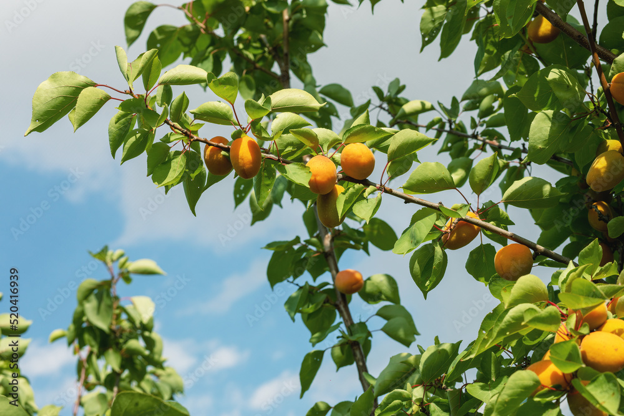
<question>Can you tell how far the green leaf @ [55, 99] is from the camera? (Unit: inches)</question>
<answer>I'd say 27 in.</answer>
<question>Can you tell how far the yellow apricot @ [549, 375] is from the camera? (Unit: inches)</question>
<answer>I'd say 23 in.</answer>
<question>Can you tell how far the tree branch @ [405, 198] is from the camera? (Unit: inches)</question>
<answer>I'd say 28 in.</answer>
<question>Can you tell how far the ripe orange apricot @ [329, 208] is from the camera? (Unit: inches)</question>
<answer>I'd say 28 in.</answer>
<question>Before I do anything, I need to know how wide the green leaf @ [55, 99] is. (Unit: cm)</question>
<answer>Looks like 4 cm.</answer>
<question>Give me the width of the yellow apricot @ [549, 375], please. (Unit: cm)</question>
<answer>The yellow apricot @ [549, 375]: about 4 cm.</answer>
